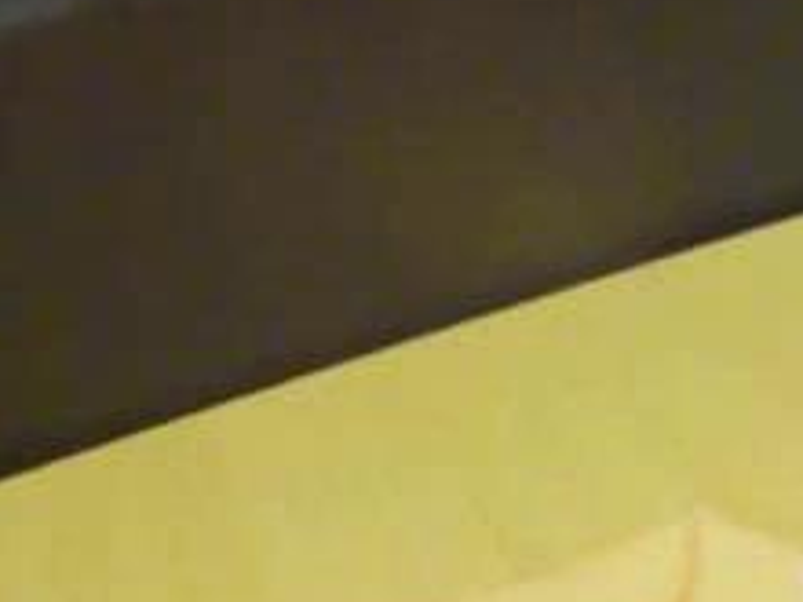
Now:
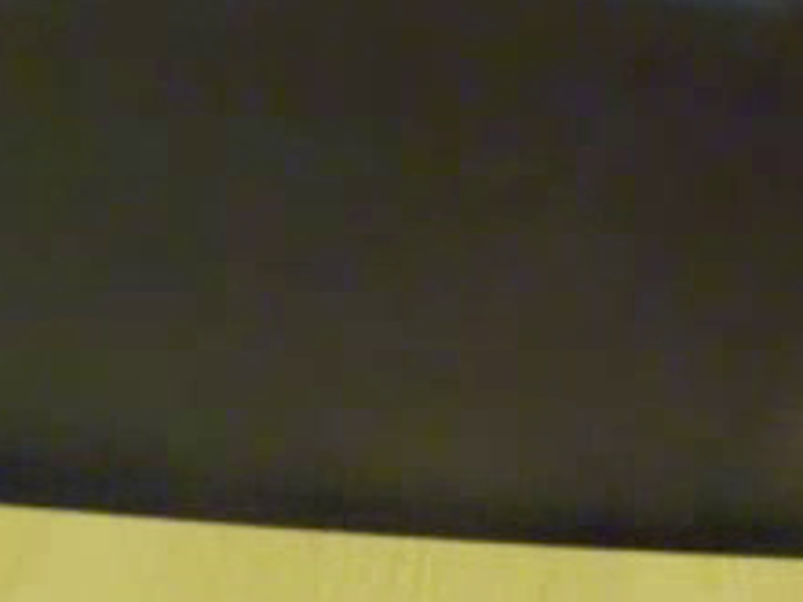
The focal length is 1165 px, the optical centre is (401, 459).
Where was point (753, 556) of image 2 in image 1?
[304, 387]
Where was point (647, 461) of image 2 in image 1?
[174, 343]
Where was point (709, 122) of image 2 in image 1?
[75, 95]
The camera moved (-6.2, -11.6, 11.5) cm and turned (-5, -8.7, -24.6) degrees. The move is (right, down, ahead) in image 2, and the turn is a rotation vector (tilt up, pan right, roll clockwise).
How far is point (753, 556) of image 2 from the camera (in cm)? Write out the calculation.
Same point in image 1: (304, 387)
Lens distortion: too large to triangulate
Depth by eye ≈ 39.0 cm
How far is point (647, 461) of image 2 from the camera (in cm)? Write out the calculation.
Same point in image 1: (174, 343)
Lens distortion: too large to triangulate
Depth by eye ≈ 36.2 cm
